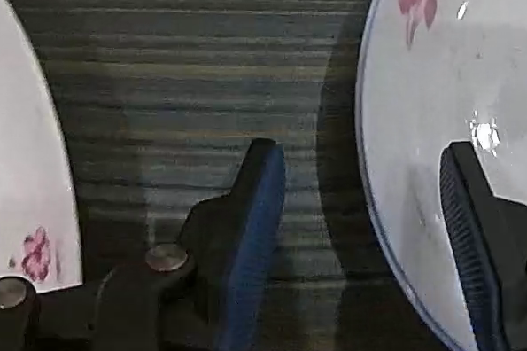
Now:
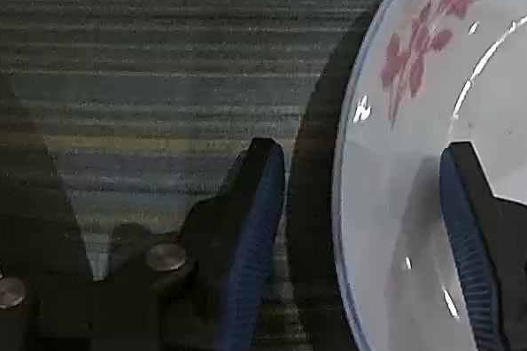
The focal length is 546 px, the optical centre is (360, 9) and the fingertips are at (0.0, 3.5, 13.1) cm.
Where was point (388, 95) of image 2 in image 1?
[405, 22]
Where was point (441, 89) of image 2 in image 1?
[452, 25]
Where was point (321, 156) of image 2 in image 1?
[350, 82]
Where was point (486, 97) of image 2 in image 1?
[493, 31]
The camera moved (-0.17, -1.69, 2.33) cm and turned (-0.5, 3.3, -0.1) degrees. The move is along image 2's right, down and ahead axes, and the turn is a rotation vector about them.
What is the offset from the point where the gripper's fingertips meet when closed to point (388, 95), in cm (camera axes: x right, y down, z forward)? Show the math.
In image 1: (405, 22)
Lens distortion: small
Without the rotation = (405, 22) rotated by (0.5, -3.3, 0.1) degrees = (373, 17)
Parallax in y = 17 − 95 = -78 px
Pixels from centre = 17 − 9 = 8 px
Depth = (focal length × move down − pixels from centre × move ahead) ÷ parallax = (546 × (-1.69) − 8 × 2.33) ÷ (-78) = (-922.74 − 18.64) ÷ (-78) = -941.38 ÷ (-78) = 12.1 cm
Right of the camera = (x − centre x) × depth ÷ focal length = (388 − 360) × 12.1 ÷ 546 = 0.6 cm
Down from the camera = (y − centre y) × depth ÷ focal length = (95 − 9) × 12.1 ÷ 546 = 1.9 cm
From the fingertips = (right, down, depth) − fingertips = (0.6, 1.9, 12.1) − (0.0, 3.5, 13.1) = (0.6, -1.6, -1.0) cm
Would the fingertips close on that exact spot? maybe
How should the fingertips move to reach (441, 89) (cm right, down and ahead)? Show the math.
In image 1: (452, 25)
Lens distortion: small
Without the rotation = (452, 25) rotated by (0.5, -3.3, 0.1) degrees = (420, 20)
Parallax in y = 20 − 89 = -69 px
Pixels from centre = 20 − 9 = 11 px
Depth = (focal length × move down − pixels from centre × move ahead) ÷ parallax = (546 × (-1.69) − 11 × 2.33) ÷ (-69) = (-922.74 − 25.63) ÷ (-69) = -948.37 ÷ (-69) = 13.7 cm
Right of the camera = (x − centre x) × depth ÷ focal length = (441 − 360) × 13.7 ÷ 546 = 2.0 cm
Down from the camera = (y − centre y) × depth ÷ focal length = (89 − 9) × 13.7 ÷ 546 = 2.0 cm
From the fingertips = (right, down, depth) − fingertips = (2.0, 2.0, 13.7) − (0.0, 3.5, 13.1) = (2.0, -1.5, 0.6) cm
Would the fingertips close on that exact spot? maybe
